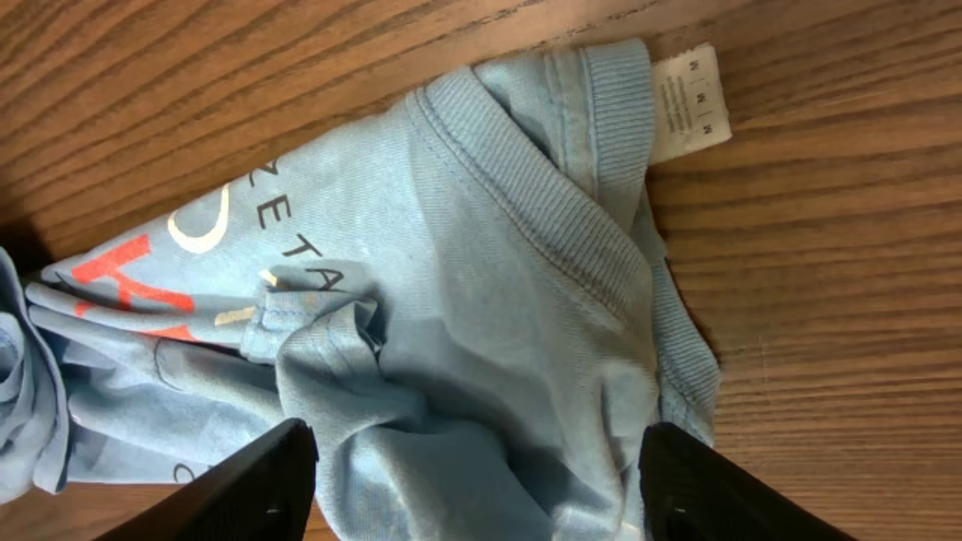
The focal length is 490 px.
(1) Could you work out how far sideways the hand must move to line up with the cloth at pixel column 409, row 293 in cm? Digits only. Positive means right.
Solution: -2.3
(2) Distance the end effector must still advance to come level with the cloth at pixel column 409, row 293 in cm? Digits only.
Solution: 7.3
